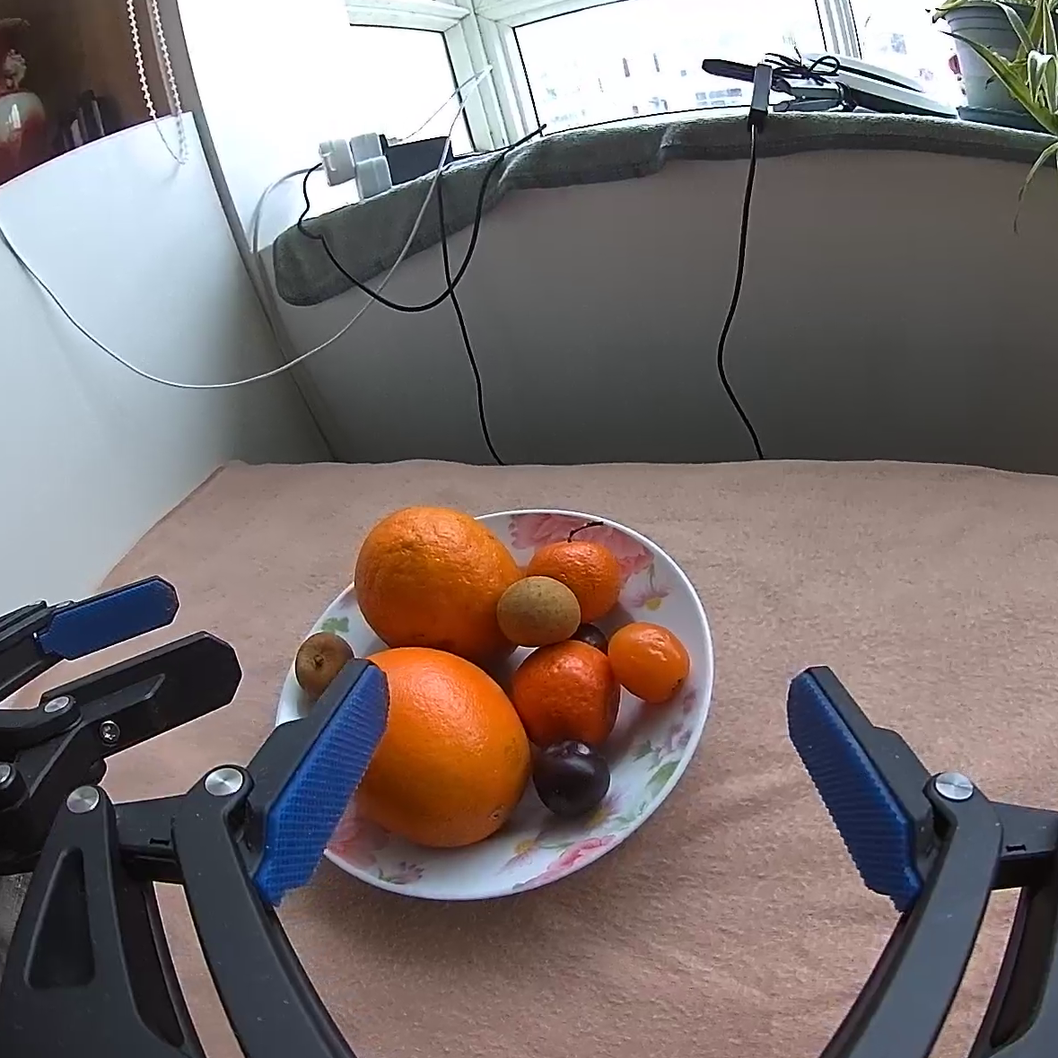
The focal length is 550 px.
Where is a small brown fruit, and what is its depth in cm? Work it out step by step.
Position in the image: (537, 610)
Edges: (497, 611), (580, 611)
Size in the image = 580 - 497 = 83 px
Real size ≈ 2.8 cm
Distance = focal length · real size / size in the image = 550 · 2.8 / 83 = 18.6 cm
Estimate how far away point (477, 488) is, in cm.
34.7
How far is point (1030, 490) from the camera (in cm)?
23.2
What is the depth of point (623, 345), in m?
0.423
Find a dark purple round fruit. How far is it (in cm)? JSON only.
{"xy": [572, 776], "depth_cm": 15.1}
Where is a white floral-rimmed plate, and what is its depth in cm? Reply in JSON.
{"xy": [652, 739], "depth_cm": 17.0}
